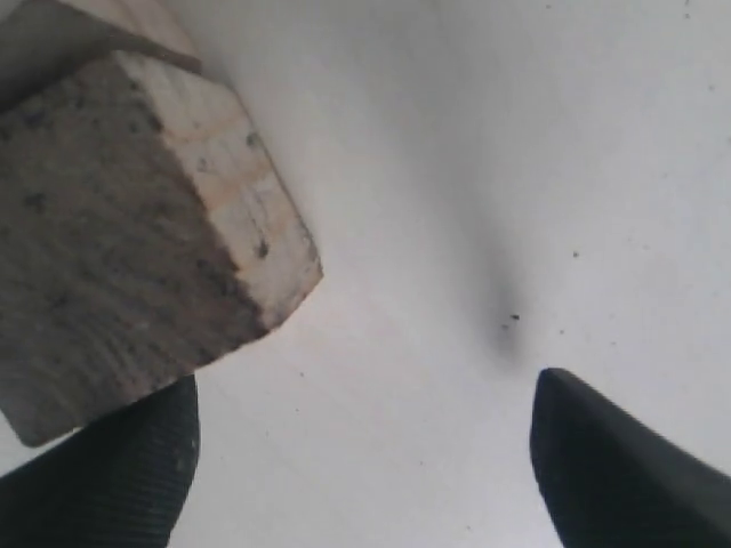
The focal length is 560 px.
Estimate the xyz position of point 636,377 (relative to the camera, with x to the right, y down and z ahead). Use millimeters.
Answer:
(65, 30, 135)

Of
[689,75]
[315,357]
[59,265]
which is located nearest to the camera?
[59,265]

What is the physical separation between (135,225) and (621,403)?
116mm

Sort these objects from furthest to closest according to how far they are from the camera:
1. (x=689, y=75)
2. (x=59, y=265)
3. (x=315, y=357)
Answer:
(x=315, y=357)
(x=689, y=75)
(x=59, y=265)

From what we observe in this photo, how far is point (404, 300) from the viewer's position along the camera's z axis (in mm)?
136

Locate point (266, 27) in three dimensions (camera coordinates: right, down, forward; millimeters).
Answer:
(-22, -51, 127)

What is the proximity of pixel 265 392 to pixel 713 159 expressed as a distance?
0.386 ft

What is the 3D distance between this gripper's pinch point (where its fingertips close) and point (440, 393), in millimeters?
27

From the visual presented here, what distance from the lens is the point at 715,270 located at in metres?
0.128

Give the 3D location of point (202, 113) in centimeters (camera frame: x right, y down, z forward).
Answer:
(-2.8, -2.5, 10.0)

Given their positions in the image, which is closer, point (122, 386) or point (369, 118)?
point (122, 386)

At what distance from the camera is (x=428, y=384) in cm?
14.0

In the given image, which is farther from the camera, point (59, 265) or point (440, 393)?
point (440, 393)

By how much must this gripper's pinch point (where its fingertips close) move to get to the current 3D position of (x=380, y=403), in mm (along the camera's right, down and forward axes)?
(3, 4, 22)

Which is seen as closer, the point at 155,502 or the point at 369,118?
the point at 155,502

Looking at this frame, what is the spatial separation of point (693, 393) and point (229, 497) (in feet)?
0.392

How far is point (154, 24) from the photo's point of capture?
0.111m

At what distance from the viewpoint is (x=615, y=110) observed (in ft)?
0.406

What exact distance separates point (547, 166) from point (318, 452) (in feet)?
0.299

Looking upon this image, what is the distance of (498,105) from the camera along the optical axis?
126 mm

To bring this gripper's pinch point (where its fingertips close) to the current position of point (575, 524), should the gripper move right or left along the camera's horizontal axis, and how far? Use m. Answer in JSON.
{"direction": "right", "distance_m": 0.032}

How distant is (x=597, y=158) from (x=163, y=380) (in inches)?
3.94

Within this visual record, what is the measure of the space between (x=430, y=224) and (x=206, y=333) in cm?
6.5

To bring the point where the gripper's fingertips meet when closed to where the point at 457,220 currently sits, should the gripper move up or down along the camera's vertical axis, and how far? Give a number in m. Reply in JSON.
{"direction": "up", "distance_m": 0.041}

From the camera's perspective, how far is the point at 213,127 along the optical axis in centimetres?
10.2

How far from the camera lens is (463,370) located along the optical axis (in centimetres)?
13.8

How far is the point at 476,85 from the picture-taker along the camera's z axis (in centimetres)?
12.5
